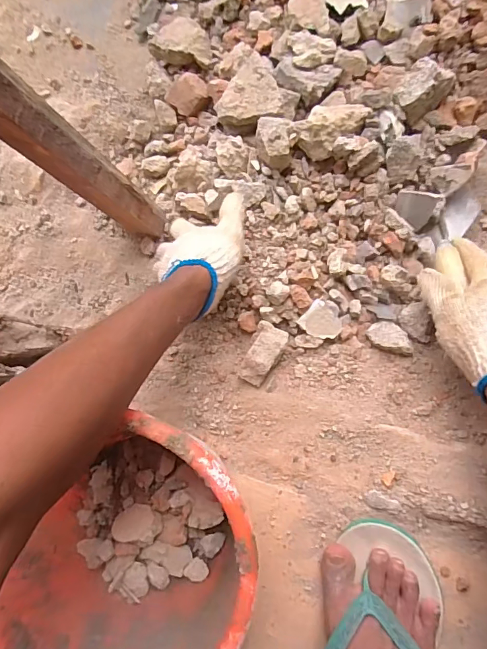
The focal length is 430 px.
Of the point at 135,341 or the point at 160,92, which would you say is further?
the point at 160,92

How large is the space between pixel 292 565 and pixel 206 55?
2.100 feet

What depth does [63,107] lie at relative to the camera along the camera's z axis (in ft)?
2.02

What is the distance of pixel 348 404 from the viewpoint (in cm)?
47.3

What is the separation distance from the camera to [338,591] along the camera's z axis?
43.3 centimetres

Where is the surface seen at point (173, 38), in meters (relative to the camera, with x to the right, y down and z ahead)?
(-0.093, -0.381, 0.577)

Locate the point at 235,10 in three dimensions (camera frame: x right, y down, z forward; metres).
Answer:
(-0.010, -0.420, 0.579)

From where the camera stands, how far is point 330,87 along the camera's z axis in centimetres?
53.4

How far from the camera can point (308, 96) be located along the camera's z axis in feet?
1.78

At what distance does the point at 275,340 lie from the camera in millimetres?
476

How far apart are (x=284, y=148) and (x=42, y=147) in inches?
9.80

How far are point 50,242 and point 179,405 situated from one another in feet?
1.00

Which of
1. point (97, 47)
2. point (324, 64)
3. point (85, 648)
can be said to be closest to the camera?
point (85, 648)

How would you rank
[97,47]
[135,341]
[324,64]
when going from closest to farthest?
[135,341], [324,64], [97,47]

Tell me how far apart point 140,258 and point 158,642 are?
1.401 ft

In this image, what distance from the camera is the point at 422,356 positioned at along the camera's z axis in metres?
0.49

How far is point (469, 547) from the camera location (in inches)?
17.24

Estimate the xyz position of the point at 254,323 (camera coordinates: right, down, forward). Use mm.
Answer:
(12, -1, 495)

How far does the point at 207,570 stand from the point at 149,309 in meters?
0.30

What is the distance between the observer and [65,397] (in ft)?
0.83

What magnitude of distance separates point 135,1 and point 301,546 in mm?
750

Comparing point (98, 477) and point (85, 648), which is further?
point (98, 477)
